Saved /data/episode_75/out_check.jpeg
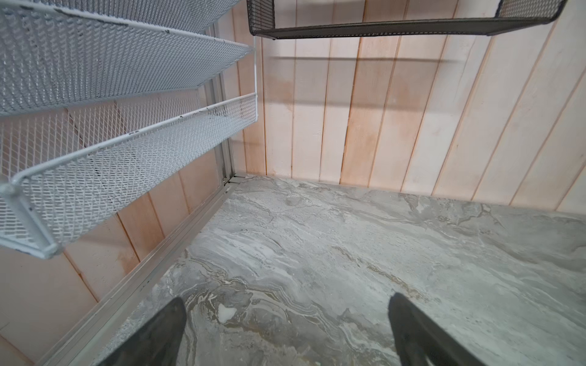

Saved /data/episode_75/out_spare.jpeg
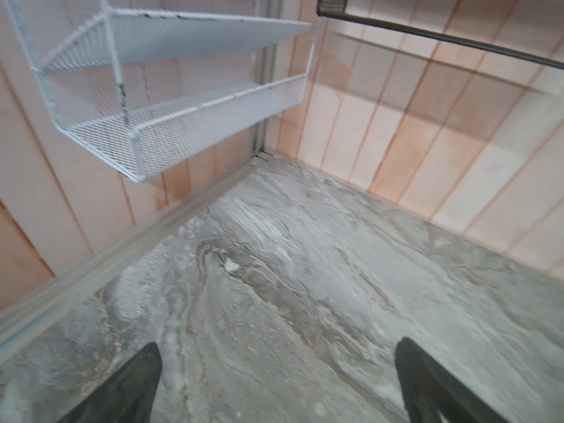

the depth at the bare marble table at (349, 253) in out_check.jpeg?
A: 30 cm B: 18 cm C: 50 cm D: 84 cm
A
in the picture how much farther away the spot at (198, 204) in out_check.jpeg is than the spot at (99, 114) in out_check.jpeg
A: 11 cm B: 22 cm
B
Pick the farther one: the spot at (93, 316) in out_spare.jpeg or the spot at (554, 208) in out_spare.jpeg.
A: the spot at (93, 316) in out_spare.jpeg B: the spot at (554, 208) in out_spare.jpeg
B
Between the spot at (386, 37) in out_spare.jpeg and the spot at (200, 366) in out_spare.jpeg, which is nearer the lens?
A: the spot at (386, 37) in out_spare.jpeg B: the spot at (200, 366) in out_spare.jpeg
B
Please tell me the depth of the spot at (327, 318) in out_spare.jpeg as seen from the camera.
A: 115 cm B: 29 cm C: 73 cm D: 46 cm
B
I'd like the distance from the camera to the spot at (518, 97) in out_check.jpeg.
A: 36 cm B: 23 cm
A
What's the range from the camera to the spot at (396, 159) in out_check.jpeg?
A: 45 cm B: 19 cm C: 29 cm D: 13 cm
A
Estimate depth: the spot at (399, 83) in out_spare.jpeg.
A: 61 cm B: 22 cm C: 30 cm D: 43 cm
D
